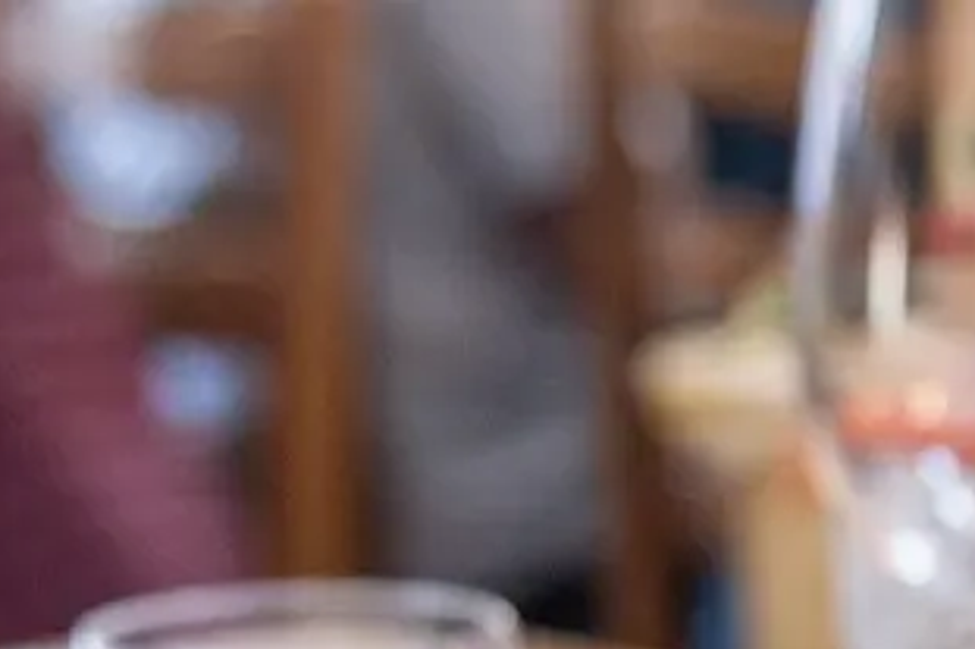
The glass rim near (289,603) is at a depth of 78.3 centimetres.
